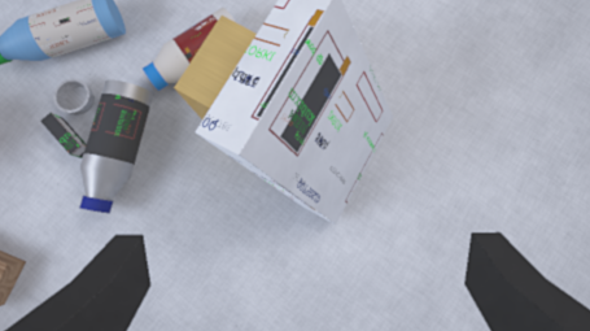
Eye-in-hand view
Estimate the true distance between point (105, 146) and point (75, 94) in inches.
4
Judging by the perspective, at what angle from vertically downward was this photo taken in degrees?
8
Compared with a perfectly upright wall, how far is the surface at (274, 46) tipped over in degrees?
63
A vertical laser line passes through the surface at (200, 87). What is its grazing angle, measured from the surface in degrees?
90
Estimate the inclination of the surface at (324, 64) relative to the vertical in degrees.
27
